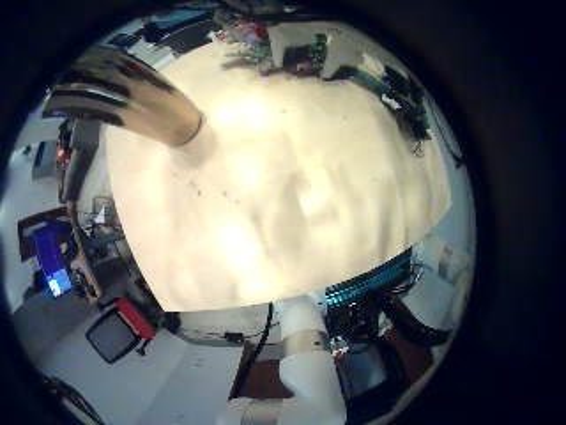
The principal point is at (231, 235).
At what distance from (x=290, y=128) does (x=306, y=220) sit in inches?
6.73

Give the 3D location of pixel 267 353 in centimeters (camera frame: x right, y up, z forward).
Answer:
(39.2, -132.2, 114.0)

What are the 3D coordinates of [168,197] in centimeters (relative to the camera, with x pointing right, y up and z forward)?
(-14.5, 8.7, 27.4)

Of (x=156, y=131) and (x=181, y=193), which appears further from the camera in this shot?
(x=181, y=193)

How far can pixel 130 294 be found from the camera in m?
1.468

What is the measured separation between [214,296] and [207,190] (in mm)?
249

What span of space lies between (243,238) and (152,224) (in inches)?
9.10

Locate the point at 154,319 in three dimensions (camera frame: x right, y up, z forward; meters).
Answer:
(-0.862, -0.925, 1.165)

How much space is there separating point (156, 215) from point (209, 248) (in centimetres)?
15.9

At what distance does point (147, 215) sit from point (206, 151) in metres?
0.214

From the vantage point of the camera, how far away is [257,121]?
19.3 centimetres

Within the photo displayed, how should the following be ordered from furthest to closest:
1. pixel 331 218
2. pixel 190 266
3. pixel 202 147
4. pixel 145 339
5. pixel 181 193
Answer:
pixel 145 339, pixel 190 266, pixel 181 193, pixel 202 147, pixel 331 218

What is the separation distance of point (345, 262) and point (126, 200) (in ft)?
1.868

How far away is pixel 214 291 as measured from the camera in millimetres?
305

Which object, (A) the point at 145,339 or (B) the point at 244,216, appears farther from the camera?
(A) the point at 145,339

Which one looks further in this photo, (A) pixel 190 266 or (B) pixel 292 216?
(A) pixel 190 266

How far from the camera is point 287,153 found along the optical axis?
197 mm

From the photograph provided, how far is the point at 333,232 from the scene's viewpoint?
8.19 inches

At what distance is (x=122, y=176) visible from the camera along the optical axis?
29.7 cm

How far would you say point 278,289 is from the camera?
0.263 metres

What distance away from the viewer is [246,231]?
0.819 feet

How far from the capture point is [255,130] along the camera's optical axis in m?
0.198

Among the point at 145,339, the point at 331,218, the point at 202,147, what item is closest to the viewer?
the point at 331,218
